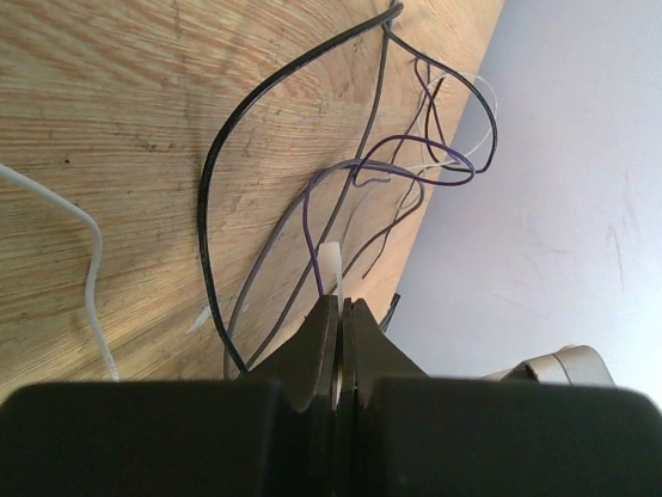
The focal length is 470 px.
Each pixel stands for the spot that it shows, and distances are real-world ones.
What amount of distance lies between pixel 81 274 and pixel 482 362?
74.1cm

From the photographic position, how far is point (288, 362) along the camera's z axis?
0.292 ft

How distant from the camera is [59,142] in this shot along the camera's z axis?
0.293 ft

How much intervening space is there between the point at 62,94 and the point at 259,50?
2.61 inches

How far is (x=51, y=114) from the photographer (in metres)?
0.085

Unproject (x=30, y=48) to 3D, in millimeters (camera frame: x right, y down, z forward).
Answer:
(-49, -33, 77)

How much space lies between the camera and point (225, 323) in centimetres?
19.3

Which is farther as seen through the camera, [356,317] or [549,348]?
[549,348]

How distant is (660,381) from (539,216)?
0.300 m

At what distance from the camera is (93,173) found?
0.328 ft

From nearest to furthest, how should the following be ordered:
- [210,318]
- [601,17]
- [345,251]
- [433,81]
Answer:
[210,318], [345,251], [433,81], [601,17]

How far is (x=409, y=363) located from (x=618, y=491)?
6.2 cm

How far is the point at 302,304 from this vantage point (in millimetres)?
286

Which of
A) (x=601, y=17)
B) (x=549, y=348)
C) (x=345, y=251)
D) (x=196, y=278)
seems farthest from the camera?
(x=549, y=348)

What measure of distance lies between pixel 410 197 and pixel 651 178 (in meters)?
0.353

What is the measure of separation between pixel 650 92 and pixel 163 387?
71.3 centimetres

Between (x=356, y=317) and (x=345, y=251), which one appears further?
(x=345, y=251)

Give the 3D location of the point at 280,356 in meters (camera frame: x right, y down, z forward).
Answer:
(-0.010, 0.021, 0.093)

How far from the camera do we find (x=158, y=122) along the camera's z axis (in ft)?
0.366

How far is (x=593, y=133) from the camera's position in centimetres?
61.1

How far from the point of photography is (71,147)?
3.63 inches

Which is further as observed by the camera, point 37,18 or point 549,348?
point 549,348

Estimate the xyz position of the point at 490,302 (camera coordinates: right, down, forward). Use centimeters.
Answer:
(25.0, 8.5, 72.6)
